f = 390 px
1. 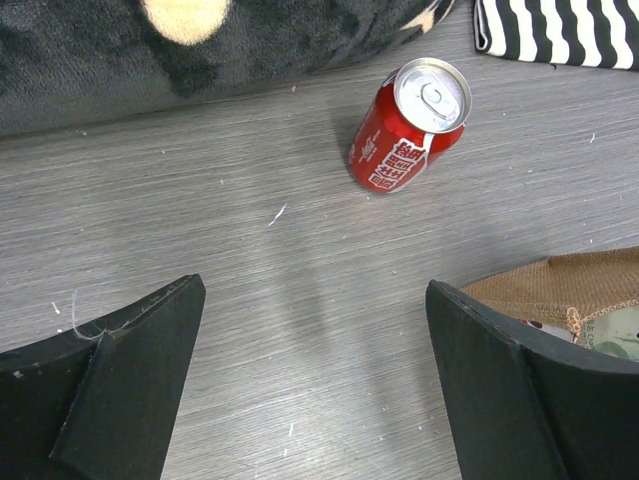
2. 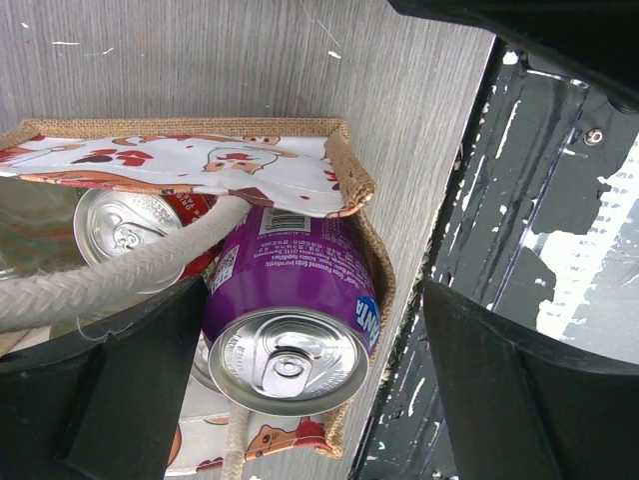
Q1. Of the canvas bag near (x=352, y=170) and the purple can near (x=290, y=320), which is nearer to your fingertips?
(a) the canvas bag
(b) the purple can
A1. (b) the purple can

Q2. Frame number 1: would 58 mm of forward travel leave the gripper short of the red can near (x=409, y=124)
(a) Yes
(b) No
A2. (a) Yes

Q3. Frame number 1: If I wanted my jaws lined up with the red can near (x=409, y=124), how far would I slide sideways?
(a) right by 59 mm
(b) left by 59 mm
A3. (a) right by 59 mm

